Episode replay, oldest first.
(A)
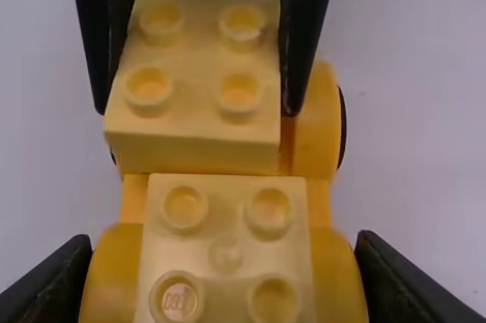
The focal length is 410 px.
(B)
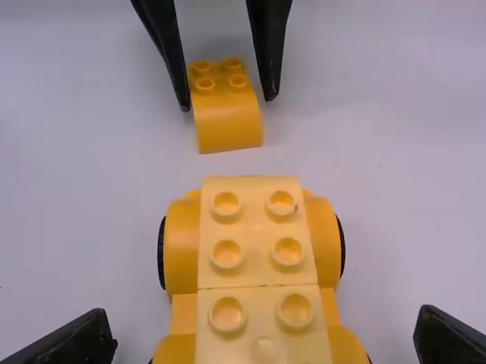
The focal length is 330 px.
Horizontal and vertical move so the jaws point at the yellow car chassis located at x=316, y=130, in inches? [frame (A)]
right: 1 inch; up: 1 inch

